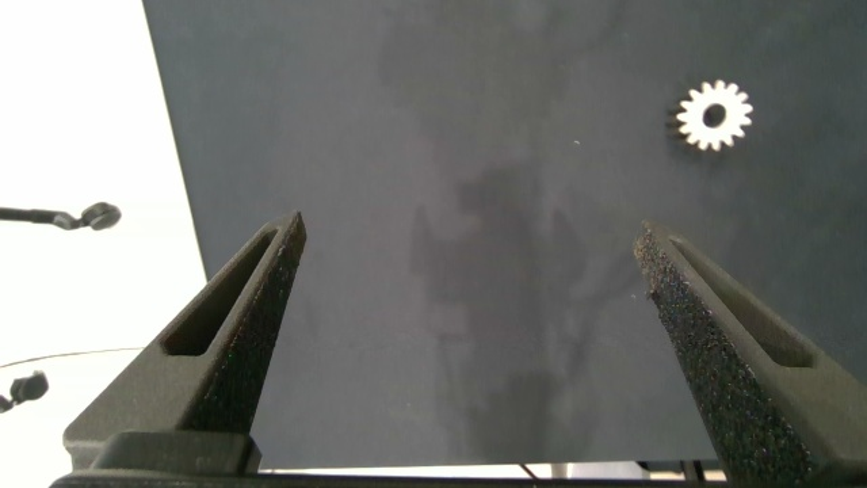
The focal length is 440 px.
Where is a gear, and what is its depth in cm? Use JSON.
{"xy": [711, 115], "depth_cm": 28.7}
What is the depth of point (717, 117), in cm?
28.6
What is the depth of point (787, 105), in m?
0.29
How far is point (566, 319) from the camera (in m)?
0.34
